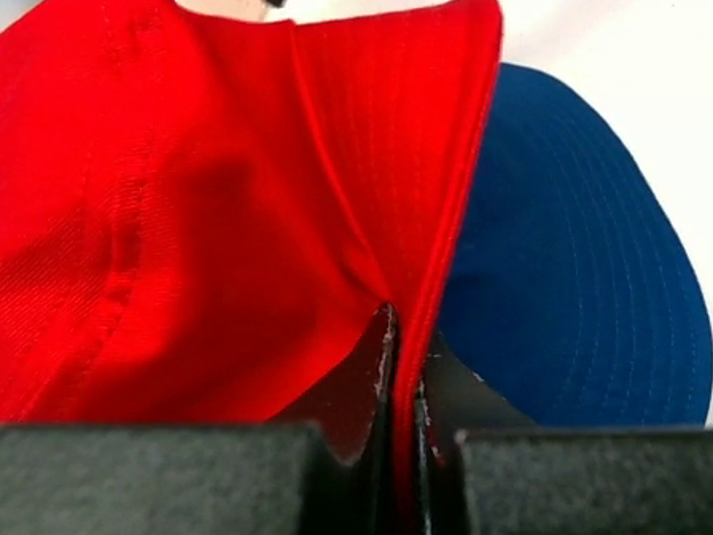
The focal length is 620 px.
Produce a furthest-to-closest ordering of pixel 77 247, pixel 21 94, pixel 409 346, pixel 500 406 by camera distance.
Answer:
pixel 21 94, pixel 77 247, pixel 409 346, pixel 500 406

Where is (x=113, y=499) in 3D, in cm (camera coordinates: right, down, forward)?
(-1.3, 1.2, 3.4)

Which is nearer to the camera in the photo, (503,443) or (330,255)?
(503,443)

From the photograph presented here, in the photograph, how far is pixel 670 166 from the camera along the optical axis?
314mm

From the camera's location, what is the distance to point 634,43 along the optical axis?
13.58 inches

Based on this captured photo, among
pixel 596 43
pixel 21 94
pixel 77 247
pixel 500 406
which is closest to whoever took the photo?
pixel 500 406

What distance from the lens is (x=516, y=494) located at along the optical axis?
0.032 meters

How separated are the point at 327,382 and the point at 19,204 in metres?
0.097

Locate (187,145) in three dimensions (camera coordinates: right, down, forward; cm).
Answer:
(-4.0, -2.9, 15.0)

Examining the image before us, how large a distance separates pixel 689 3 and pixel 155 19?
0.303 meters

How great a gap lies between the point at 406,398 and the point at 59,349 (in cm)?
8.7

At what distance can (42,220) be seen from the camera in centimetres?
14.7

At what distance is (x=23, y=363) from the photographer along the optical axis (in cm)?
14.2

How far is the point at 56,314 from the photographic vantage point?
144 millimetres

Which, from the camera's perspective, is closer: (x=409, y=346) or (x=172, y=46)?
(x=409, y=346)

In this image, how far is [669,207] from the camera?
1.015 ft

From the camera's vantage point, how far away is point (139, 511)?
33 mm

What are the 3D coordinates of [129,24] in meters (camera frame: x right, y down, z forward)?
(-0.058, -0.062, 0.162)

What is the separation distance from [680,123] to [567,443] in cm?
33.7

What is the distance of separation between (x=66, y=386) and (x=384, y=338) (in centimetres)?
7.0

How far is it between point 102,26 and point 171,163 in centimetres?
4.6

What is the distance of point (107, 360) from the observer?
14.1 cm

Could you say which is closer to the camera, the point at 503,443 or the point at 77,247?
the point at 503,443
